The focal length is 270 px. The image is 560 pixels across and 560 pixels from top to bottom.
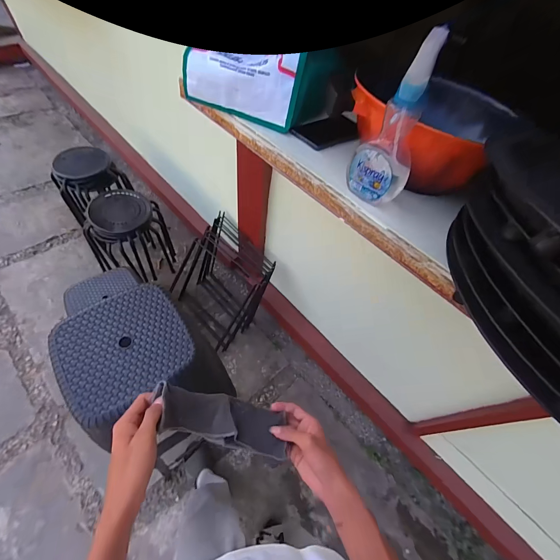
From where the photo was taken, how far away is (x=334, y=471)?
39.6 centimetres

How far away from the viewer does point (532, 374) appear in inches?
9.52

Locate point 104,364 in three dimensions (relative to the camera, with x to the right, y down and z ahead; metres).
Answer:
(-0.367, 0.176, 0.571)

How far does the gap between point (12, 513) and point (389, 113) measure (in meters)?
1.824

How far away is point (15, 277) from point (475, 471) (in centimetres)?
257.0

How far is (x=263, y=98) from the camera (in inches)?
19.34

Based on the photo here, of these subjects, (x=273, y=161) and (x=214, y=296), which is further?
(x=214, y=296)

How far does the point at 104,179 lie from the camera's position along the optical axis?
1.550 m

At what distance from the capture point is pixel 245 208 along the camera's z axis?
1333 millimetres

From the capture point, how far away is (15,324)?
149.7 centimetres

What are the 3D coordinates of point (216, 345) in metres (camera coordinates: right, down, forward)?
(-0.355, 0.364, 1.527)

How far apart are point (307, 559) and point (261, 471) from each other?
899 mm

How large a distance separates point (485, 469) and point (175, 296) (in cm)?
165.7

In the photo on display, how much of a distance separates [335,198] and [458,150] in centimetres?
17.5

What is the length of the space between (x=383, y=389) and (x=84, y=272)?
187.2 cm

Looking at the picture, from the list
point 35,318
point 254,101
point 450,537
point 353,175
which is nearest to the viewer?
point 353,175

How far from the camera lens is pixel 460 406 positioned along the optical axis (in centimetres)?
106.7

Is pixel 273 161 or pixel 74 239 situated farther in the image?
pixel 74 239

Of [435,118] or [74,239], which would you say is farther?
[74,239]

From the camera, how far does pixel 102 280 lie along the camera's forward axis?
3.640 feet

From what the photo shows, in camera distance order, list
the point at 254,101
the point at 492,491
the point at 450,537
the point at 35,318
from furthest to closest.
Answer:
the point at 35,318, the point at 450,537, the point at 492,491, the point at 254,101

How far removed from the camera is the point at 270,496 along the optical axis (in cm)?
120.3

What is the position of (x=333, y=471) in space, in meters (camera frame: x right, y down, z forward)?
(0.078, 0.278, 0.397)
